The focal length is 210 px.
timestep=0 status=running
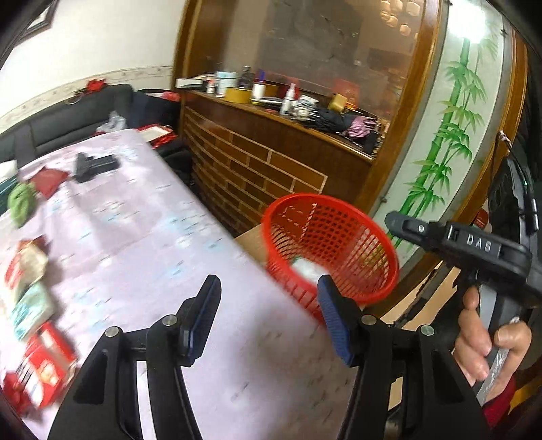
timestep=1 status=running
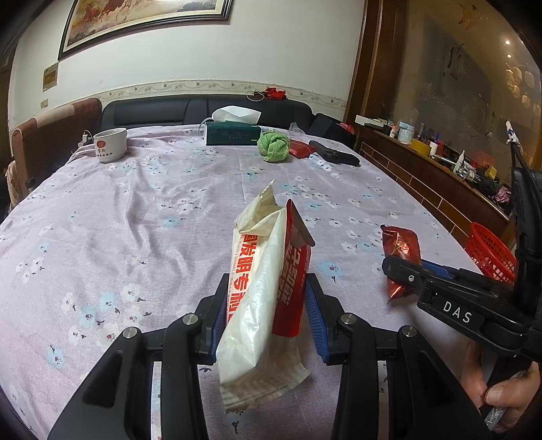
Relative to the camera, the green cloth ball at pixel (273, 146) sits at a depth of 42.8 cm.
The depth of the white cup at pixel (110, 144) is 32.6 cm.
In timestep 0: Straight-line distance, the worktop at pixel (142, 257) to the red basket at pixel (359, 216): 34.3 cm.
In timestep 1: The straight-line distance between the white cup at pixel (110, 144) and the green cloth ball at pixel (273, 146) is 36.6 cm.
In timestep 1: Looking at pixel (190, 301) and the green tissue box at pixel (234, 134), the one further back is the green tissue box at pixel (234, 134).
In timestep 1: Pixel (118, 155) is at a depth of 35.6 cm.
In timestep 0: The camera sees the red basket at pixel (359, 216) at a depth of 34.2 cm.
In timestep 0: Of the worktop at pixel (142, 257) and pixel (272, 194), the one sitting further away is pixel (272, 194).
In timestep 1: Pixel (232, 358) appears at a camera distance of 6.1 cm.
